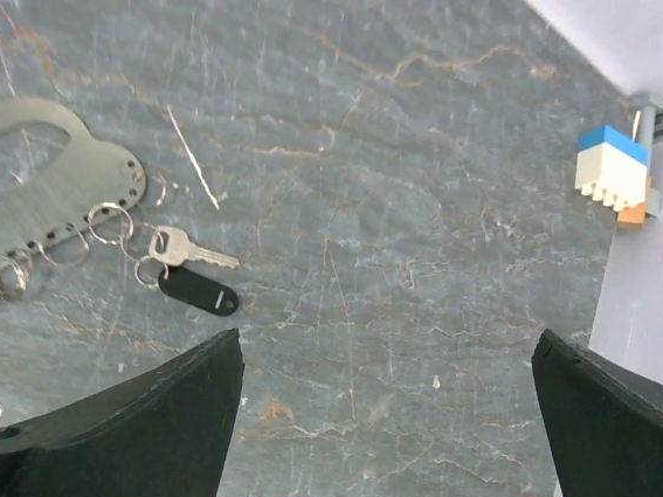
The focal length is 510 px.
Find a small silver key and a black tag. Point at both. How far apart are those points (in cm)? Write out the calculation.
Small silver key: pixel (177, 252), depth ~ 30.0 cm
Black tag: pixel (193, 289), depth ~ 30.2 cm
Gap in the image plane ~ 2.4 cm
Depth gap = 30.2 - 30.0 = 0.2 cm
Total distance = sqrt(gap in the image plane**2 + depth gap**2) = sqrt(2.4**2 + 0.2**2) = 2.4 cm
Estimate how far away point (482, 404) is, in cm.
40.4
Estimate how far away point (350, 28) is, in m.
0.383
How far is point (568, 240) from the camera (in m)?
0.475
